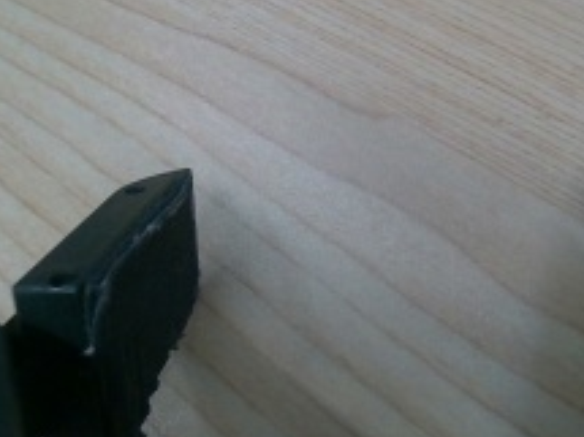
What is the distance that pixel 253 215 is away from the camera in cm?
11.3

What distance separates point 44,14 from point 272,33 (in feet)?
0.175

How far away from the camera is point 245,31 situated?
132mm

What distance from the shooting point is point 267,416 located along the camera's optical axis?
9.8 cm

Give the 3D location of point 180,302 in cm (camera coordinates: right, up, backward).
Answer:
(-1.6, -1.2, -9.0)

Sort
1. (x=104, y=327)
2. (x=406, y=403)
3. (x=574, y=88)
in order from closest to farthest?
1. (x=104, y=327)
2. (x=406, y=403)
3. (x=574, y=88)

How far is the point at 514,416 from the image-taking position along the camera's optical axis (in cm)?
9.4

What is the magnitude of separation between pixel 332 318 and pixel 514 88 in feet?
0.205

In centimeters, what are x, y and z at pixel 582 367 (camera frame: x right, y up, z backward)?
(4.9, -2.5, -9.6)

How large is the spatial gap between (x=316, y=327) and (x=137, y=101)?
61 millimetres

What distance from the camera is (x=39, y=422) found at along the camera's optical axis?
0.225ft

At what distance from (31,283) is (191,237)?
30 millimetres

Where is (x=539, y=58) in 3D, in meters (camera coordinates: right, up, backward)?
(0.054, 0.035, -0.123)

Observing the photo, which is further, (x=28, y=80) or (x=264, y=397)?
(x=28, y=80)

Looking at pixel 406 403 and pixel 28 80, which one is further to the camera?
pixel 28 80

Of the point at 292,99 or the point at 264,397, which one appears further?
the point at 292,99

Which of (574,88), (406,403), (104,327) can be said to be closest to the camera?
(104,327)

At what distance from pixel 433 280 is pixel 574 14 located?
73 millimetres

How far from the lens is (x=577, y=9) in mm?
127

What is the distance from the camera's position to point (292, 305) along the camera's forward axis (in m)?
0.105

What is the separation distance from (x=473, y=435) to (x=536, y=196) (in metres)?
0.045

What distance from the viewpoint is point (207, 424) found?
99 millimetres

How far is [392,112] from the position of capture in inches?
4.73
